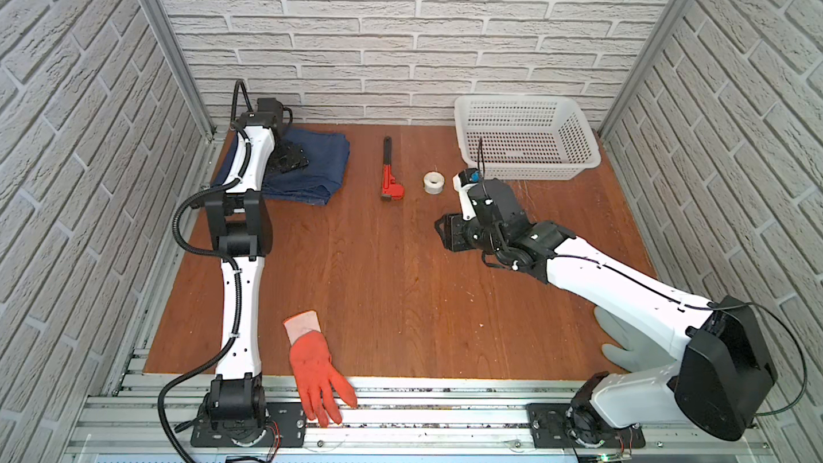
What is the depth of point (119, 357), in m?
0.868
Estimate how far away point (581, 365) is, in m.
0.834
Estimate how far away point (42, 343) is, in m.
0.667
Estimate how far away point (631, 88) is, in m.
1.138
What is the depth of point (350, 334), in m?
0.867
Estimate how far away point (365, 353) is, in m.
0.841
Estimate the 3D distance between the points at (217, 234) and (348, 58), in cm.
59.8
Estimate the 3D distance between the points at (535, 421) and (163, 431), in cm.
65.1
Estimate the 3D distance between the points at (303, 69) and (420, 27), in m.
0.335
